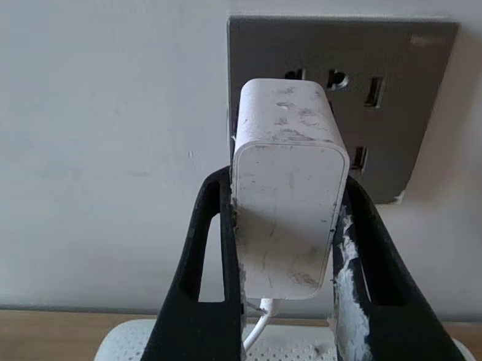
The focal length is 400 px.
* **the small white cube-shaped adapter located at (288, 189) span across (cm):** 3.1
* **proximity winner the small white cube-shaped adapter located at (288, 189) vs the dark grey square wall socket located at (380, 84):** small white cube-shaped adapter
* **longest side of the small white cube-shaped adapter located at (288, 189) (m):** 0.073
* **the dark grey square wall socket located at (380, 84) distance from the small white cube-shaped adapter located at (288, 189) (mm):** 96
